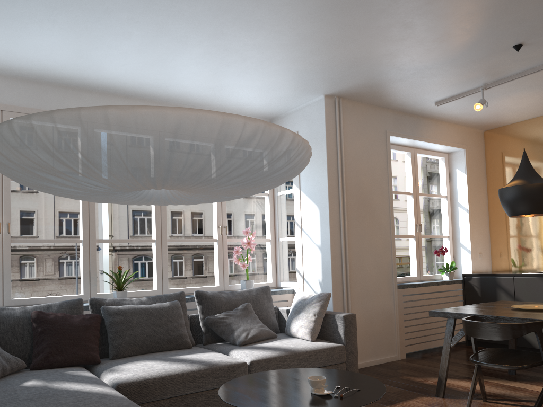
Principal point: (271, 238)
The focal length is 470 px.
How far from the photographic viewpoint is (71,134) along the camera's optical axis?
157 centimetres

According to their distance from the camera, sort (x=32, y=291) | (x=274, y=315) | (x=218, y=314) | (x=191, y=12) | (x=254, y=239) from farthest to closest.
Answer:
(x=32, y=291) → (x=254, y=239) → (x=274, y=315) → (x=218, y=314) → (x=191, y=12)

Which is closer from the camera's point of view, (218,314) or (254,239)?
(218,314)

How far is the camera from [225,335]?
397cm

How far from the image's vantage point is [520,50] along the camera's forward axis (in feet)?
12.7

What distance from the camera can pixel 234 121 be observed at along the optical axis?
1.65 m

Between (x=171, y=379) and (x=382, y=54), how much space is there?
3.01m

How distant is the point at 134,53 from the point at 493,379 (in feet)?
13.5

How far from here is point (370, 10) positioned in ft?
10.4

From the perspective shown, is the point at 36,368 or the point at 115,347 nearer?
the point at 36,368

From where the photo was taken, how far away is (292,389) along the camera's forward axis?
2355mm

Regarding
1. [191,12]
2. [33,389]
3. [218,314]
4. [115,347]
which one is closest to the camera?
[33,389]

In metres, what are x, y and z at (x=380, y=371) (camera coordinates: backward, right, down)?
(-4.64, 1.08, 1.31)

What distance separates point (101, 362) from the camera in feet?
11.3

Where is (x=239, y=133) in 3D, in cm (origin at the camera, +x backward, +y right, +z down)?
(-168, -11, -38)

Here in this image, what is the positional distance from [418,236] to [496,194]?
1.34 metres

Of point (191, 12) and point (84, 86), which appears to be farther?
point (84, 86)

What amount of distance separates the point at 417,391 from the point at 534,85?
3231 mm

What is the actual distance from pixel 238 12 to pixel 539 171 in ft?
14.6

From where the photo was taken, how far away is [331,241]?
4681 mm

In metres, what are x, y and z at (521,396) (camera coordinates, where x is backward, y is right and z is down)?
(-3.67, 1.96, 1.23)

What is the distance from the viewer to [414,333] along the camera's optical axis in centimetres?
530

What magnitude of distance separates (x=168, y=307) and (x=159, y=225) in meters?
1.09
